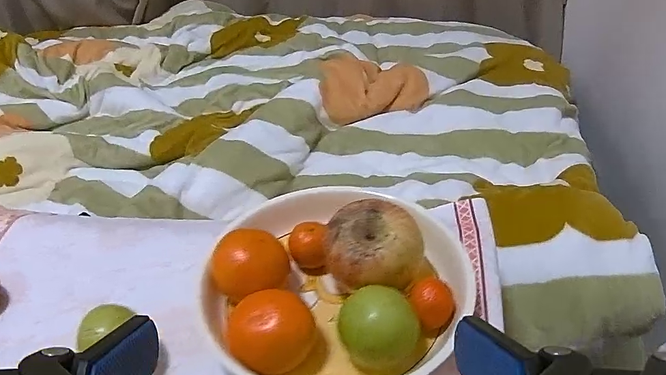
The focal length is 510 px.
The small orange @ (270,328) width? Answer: The small orange @ (270,328): about 6 cm.
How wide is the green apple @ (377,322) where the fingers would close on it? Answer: 5 cm, roughly.
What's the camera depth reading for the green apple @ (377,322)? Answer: That's 30 cm.
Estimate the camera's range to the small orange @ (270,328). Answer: That's 31 cm.
